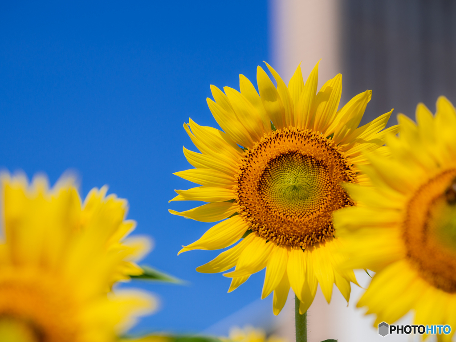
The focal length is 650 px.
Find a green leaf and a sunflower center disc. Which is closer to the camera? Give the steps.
Green leaf: pixel (156, 276), depth ≈ 47.4 cm
Sunflower center disc: pixel (293, 186), depth ≈ 54.9 cm
Depths: 47.4 < 54.9
Closer to the camera: green leaf
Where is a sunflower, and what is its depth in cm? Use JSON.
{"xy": [279, 182], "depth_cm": 55.6}
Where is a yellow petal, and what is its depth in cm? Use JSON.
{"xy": [220, 234], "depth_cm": 54.5}
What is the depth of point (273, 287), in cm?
50.9
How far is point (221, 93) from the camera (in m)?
0.545
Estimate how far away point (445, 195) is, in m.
0.422
